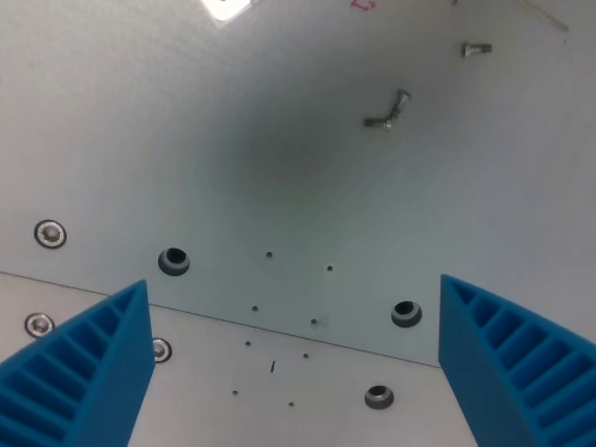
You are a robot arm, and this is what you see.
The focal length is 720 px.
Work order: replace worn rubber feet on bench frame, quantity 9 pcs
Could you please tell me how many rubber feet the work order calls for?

The work order calls for 9 pcs.

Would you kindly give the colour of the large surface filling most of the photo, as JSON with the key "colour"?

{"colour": "grey"}

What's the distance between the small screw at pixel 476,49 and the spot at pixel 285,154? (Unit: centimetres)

My estimate is 8.9 cm.

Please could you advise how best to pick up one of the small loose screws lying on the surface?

Close the fingertips gently around the screw's shaft, keeping them low so that it doesn't roll away.

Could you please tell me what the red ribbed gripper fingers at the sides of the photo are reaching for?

The ribbed gripper fingers are actually blue rather than red, and they aren't holding anything.

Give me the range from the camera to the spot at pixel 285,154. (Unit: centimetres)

It's 31.3 cm away.

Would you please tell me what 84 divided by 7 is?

It is 12.

